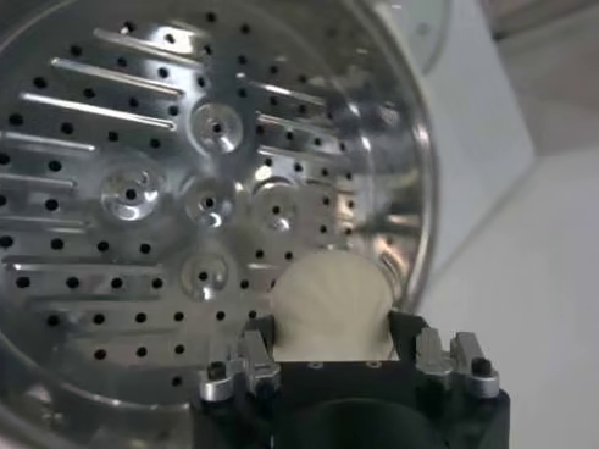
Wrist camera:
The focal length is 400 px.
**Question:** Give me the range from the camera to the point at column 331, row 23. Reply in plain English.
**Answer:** The point at column 331, row 23 sits about 27.7 cm away.

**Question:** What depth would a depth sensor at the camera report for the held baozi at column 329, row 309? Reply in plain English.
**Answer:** The depth is 20.7 cm.

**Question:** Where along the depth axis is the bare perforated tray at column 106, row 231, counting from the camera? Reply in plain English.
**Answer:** The bare perforated tray at column 106, row 231 sits about 25.8 cm away.

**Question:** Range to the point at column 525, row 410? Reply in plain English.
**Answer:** Roughly 37.2 cm.

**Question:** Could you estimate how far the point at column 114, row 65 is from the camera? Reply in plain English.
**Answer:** 25.2 cm.

